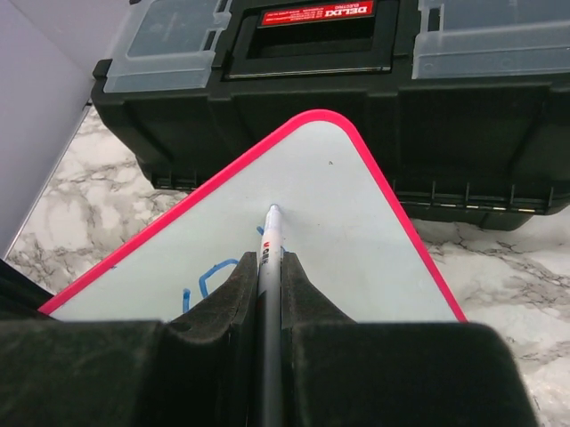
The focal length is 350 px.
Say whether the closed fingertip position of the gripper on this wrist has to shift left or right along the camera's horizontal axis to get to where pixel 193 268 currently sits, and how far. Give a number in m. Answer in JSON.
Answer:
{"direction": "left", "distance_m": 0.045}

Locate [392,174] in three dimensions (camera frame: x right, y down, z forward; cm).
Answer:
(8.6, -3.3, 28.5)

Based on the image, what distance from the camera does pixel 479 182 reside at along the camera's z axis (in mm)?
266

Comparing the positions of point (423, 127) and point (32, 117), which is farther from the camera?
point (32, 117)

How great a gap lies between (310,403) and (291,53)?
0.945 feet

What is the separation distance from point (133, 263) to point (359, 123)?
17.2 cm

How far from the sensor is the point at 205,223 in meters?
0.184

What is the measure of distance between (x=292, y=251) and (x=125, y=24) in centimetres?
28.7

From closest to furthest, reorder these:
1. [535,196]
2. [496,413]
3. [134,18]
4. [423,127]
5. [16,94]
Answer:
[496,413], [423,127], [535,196], [134,18], [16,94]

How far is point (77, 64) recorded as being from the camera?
656mm

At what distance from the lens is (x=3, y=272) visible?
0.576ft

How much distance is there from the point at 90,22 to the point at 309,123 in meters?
0.541

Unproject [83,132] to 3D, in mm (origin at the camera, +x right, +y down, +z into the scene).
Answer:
(-364, -148, 617)

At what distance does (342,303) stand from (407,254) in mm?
51

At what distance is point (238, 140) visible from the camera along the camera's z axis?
29.3 cm

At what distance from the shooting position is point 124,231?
0.499m

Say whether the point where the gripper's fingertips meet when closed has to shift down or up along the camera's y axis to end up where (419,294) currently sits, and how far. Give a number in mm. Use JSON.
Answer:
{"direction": "down", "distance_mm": 32}

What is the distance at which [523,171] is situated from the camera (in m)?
0.245

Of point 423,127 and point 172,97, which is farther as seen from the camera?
point 172,97

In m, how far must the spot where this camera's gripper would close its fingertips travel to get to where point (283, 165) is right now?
0.057

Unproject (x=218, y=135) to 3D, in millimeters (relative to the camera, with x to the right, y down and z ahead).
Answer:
(-58, -68, 297)

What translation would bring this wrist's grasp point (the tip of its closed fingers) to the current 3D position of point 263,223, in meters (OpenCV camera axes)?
(-0.007, -0.015, 0.041)

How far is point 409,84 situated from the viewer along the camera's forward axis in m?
0.217

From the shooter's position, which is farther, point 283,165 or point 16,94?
point 16,94

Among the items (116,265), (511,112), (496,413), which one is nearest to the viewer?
(496,413)

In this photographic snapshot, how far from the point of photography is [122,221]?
50.9 centimetres

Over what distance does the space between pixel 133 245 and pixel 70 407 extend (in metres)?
0.161
